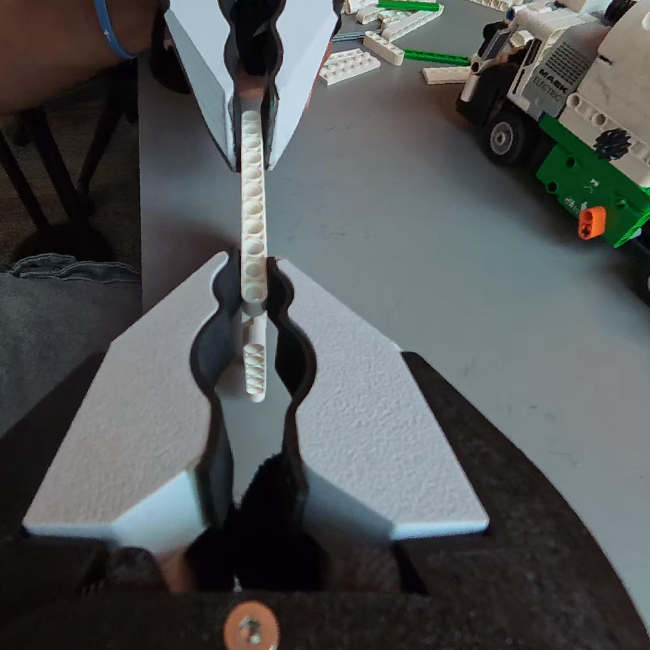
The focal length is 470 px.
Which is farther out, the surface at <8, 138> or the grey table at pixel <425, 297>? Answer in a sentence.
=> Of the surface at <8, 138> and the grey table at pixel <425, 297>, the one farther from the camera is the surface at <8, 138>.
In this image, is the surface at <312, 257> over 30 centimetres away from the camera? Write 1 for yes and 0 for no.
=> 0
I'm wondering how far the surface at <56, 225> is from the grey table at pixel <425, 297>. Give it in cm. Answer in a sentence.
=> The distance of the grey table at pixel <425, 297> from the surface at <56, 225> is about 113.1 centimetres.
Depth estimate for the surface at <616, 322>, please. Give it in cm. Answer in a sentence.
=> The estimated depth of the surface at <616, 322> from the camera is 24.2 centimetres.
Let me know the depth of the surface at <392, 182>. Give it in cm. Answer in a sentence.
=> The camera is separated from the surface at <392, 182> by 27.7 centimetres.
